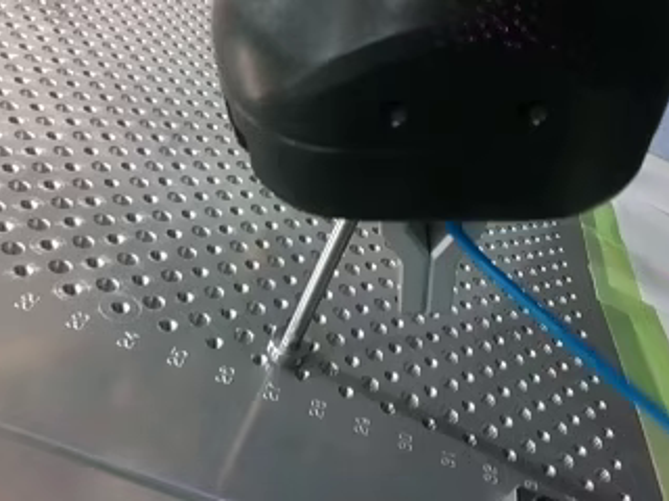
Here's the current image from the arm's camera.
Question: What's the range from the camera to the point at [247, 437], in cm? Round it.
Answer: about 24 centimetres

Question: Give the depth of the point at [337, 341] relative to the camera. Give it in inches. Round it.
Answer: about 12 inches

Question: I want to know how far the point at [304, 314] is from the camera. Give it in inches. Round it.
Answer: about 10 inches

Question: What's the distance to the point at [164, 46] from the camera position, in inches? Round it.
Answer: about 19 inches

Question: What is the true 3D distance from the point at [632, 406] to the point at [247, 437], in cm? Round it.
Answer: about 23 centimetres

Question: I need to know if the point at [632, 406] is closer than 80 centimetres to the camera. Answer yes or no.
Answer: yes

